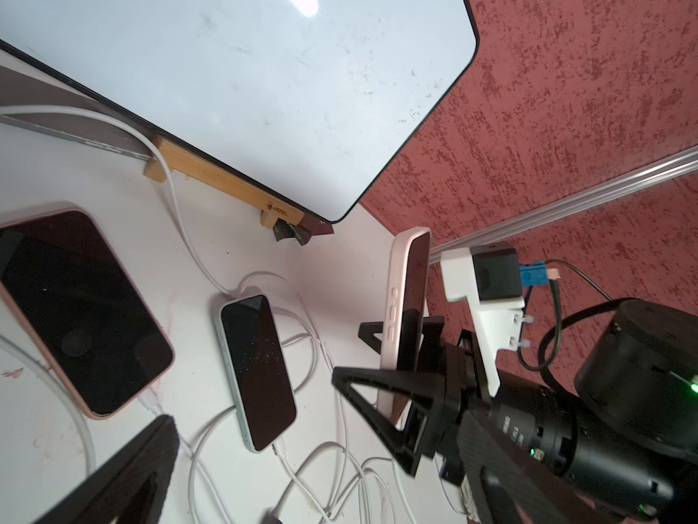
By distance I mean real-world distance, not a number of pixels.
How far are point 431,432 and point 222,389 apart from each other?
0.686ft

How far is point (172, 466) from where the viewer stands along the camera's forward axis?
8.8cm

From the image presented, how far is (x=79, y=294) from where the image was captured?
208 millimetres

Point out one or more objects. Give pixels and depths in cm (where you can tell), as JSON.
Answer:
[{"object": "small wooden stand", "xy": [220, 176], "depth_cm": 30.2}, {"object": "salmon-pink case", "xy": [73, 313], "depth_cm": 20.2}, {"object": "white charging cable", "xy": [149, 401]}, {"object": "mint-green case", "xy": [256, 371], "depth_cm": 32.1}]

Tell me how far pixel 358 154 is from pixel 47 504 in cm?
42.6

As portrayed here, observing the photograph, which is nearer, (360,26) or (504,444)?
(504,444)

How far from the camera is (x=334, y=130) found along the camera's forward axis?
14.38 inches

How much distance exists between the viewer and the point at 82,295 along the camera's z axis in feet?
0.689

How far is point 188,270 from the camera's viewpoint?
0.301 meters

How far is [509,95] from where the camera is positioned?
55.6cm

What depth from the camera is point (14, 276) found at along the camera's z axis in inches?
7.10

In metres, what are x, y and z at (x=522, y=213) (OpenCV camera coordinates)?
(0.475, -0.126, 0.871)

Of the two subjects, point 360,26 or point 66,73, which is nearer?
point 66,73

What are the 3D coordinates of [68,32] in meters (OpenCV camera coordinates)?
(-0.205, -0.156, 0.192)

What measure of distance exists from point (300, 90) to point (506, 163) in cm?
56.1

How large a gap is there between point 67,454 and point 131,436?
39 mm

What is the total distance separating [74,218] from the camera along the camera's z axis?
21.8 centimetres

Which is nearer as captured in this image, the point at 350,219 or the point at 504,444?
the point at 504,444
